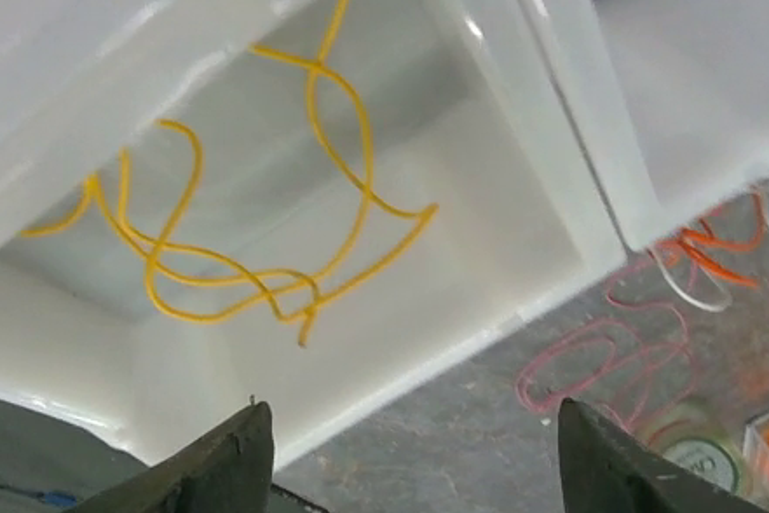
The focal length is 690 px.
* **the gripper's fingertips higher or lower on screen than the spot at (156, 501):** Higher.
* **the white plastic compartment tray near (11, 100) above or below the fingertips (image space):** Above.
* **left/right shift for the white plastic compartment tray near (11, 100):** Left: 53 mm.
